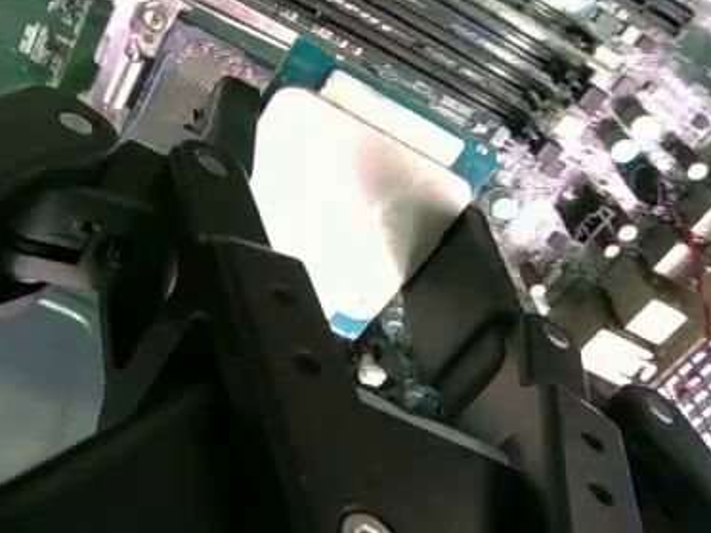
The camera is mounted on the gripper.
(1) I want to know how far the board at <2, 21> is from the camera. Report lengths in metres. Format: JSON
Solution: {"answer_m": 0.217}
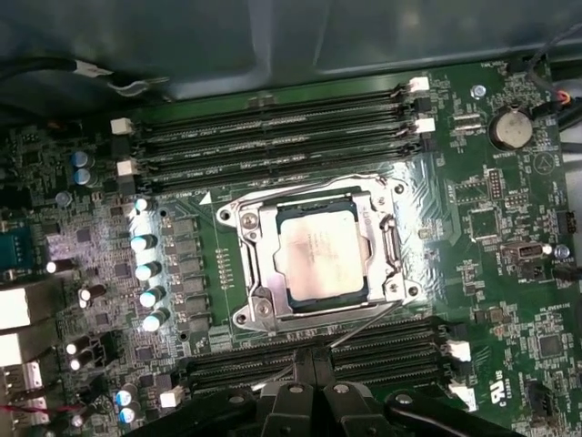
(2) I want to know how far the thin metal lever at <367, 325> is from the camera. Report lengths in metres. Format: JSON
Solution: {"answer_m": 0.195}
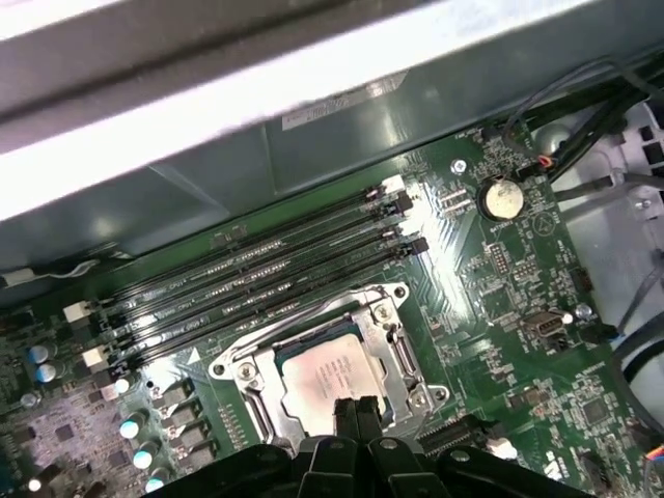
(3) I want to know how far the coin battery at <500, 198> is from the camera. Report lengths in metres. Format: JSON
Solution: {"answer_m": 0.204}
